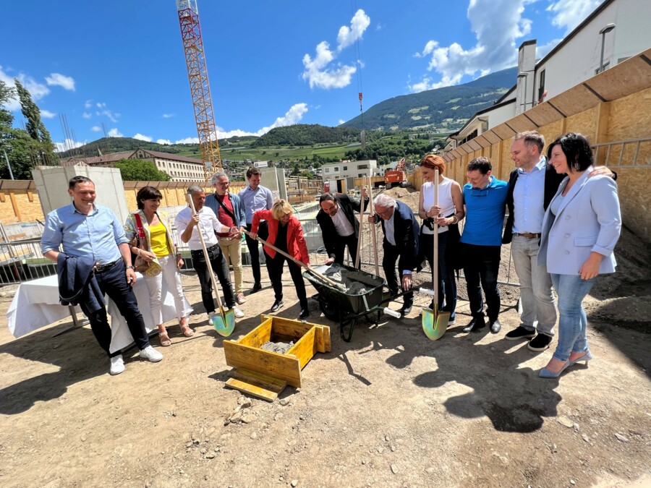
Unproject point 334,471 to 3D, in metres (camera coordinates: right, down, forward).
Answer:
(0.06, 1.51, 1.92)

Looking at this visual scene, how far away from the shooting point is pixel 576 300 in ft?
7.51

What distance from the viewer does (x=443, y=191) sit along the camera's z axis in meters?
3.29

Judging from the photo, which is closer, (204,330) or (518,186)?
(518,186)

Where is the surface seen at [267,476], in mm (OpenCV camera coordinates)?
(-380, 1539, 1921)

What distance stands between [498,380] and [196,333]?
3574mm

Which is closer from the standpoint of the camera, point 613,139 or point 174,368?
point 174,368

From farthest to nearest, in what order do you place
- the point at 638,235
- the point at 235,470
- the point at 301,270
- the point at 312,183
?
the point at 312,183 > the point at 638,235 > the point at 301,270 > the point at 235,470

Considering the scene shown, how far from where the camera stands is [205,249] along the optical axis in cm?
354

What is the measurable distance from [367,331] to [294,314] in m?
1.16

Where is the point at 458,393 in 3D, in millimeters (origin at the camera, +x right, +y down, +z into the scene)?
(1139, 1285, 2494)

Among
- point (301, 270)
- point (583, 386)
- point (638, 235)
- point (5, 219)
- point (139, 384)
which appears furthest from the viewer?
point (5, 219)

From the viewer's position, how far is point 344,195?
418 centimetres

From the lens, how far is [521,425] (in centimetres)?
214

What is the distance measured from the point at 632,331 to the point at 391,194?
770 inches

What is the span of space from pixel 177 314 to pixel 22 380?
162 centimetres

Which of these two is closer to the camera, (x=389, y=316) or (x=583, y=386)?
(x=583, y=386)

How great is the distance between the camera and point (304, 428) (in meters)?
2.27

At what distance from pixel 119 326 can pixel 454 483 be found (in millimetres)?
3482

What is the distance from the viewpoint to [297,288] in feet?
13.3

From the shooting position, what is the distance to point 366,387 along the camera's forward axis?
8.81 ft

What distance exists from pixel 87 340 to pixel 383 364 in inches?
157

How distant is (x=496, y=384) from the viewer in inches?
101
